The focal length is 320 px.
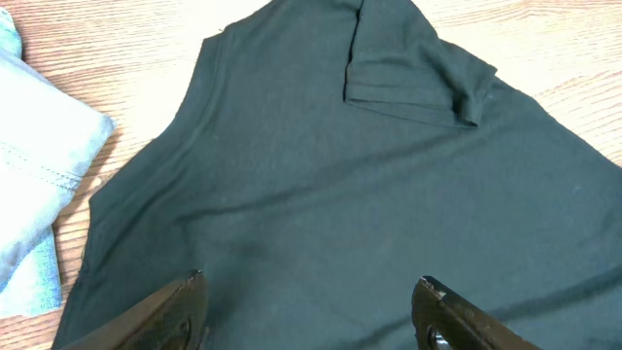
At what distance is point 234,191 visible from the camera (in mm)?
287

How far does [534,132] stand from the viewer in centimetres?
36.7

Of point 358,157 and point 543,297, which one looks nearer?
point 358,157

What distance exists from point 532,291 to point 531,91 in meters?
0.23

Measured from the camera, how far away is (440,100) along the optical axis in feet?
1.11

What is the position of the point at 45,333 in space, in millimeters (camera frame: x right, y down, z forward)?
(-212, 126, 249)

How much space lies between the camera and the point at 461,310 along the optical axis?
6.9 cm

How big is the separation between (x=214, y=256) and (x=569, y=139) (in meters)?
0.43

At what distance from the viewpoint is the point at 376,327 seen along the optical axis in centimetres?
31.3

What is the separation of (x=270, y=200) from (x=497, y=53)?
1.006 ft

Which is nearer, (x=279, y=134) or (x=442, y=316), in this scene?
(x=442, y=316)

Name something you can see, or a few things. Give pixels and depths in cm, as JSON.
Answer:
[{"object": "sleeve", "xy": [418, 79], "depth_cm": 33.4}]

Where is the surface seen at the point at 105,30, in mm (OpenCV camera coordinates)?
(-177, -125, 268)

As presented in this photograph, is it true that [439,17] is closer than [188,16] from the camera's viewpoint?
No

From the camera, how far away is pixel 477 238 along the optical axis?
34.4 cm

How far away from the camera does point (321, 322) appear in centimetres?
30.1

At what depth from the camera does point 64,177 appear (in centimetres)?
20.7

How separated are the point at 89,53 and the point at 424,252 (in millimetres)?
361
